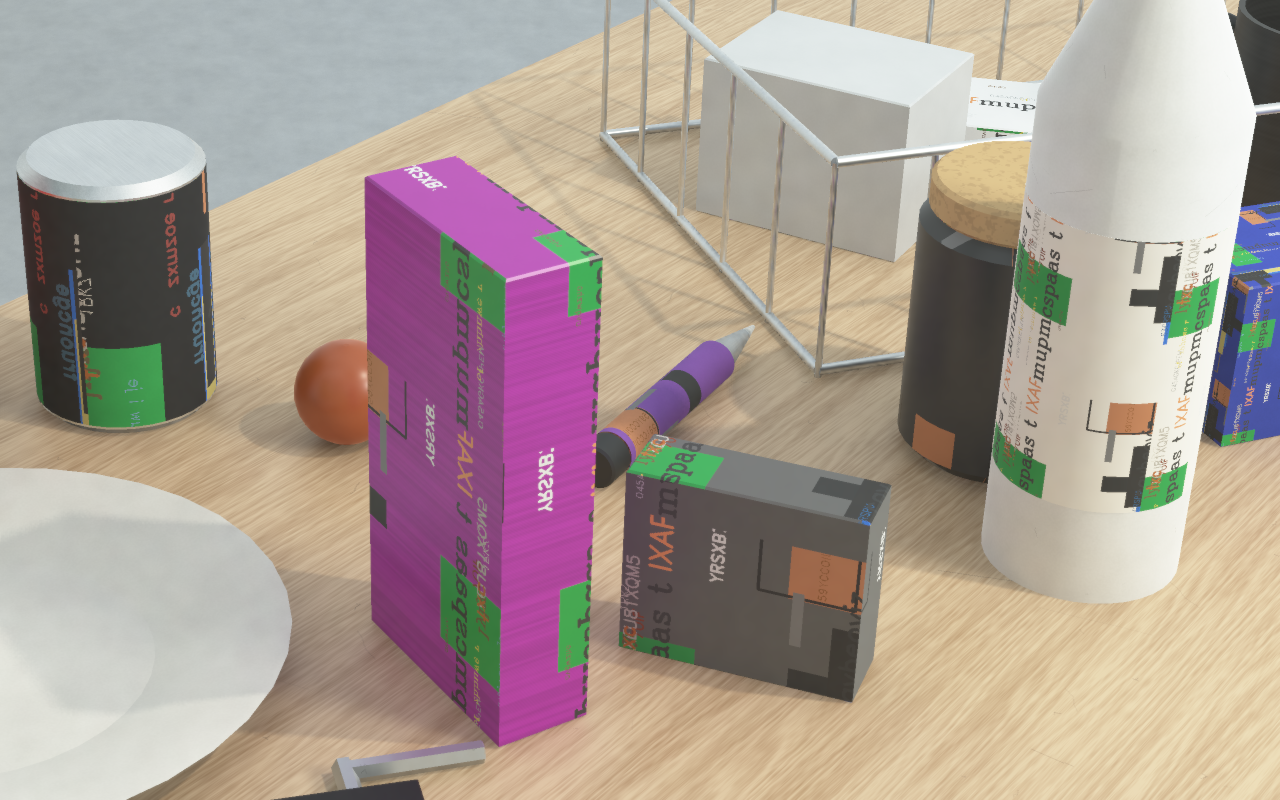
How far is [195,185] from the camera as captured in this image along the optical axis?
0.972m

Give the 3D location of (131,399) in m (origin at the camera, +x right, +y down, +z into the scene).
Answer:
(-0.205, 0.000, 0.992)

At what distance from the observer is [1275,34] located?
3.806ft

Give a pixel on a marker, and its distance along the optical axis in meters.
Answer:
(665,404), 1.008 meters

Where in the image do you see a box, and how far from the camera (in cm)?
[482, 442], 78.4 cm

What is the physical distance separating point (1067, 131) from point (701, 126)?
1.200 feet

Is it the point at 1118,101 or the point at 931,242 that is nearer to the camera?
the point at 1118,101

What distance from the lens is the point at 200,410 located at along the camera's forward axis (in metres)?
1.022

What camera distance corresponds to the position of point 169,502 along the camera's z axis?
0.929 metres

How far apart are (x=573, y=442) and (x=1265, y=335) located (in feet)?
1.166

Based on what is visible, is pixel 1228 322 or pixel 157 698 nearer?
pixel 157 698

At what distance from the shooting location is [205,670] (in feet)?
2.771

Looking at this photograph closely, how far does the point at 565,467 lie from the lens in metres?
0.792

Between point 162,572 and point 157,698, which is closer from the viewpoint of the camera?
point 157,698

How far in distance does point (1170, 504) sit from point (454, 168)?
0.299 meters

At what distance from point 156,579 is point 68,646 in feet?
0.148

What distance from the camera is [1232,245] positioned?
0.874 meters

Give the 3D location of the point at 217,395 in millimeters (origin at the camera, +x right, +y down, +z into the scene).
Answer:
(-177, -2, 1034)

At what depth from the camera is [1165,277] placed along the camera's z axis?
856 mm
